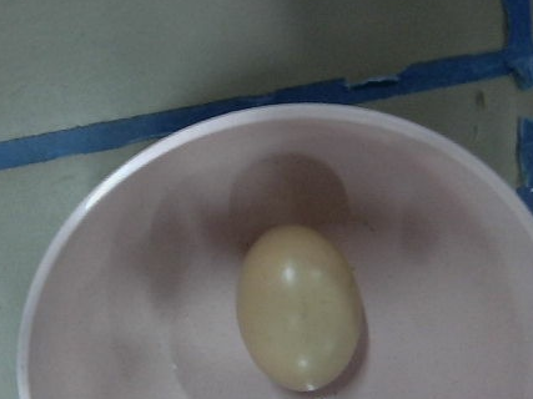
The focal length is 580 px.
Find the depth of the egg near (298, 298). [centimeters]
Roughly 18.5 cm.
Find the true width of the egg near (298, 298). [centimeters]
Roughly 4.2 cm.
